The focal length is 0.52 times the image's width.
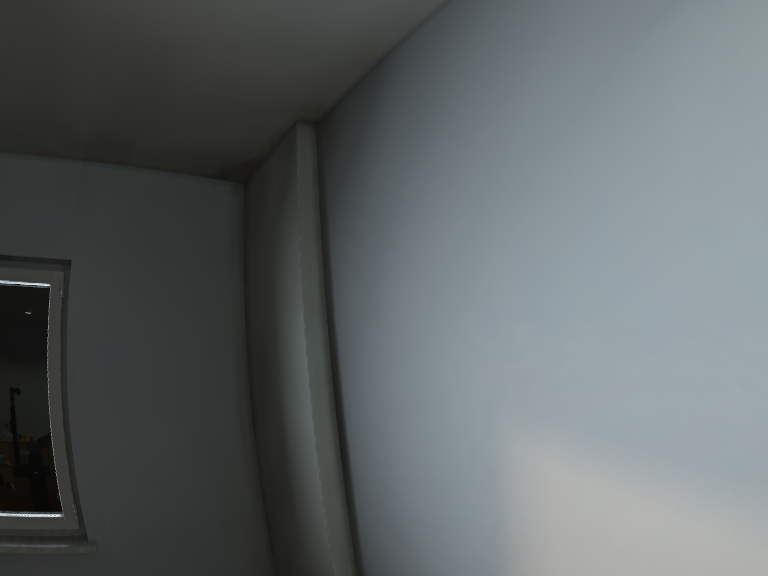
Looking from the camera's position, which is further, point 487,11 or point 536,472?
point 487,11

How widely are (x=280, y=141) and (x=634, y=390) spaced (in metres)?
1.623

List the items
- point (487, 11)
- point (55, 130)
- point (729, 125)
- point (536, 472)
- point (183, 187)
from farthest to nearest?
point (183, 187) > point (55, 130) > point (487, 11) > point (536, 472) > point (729, 125)

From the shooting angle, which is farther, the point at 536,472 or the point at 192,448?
the point at 192,448

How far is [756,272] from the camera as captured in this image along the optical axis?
0.433m

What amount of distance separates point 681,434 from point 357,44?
1391 millimetres

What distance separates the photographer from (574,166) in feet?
2.332

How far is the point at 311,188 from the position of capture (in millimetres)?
1500

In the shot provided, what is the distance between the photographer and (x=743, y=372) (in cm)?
43.9

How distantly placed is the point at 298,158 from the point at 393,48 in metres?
0.568

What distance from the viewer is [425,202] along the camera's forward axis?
1.048 m

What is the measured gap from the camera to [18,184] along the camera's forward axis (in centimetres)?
121.7

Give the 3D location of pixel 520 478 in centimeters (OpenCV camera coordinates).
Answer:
(29.7, 41.4, 76.0)

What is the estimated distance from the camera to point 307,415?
1302 millimetres

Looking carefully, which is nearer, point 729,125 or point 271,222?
point 729,125

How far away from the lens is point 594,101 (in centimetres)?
66.7

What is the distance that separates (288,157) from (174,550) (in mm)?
1797

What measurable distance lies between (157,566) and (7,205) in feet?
5.676

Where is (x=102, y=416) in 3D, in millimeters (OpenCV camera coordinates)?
(-1173, 535, 1303)

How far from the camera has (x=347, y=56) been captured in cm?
121.7

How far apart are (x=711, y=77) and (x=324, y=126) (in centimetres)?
138.1

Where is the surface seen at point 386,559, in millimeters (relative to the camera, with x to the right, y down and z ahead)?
(8, 879, 1077)

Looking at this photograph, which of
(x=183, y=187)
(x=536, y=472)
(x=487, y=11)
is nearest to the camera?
(x=536, y=472)
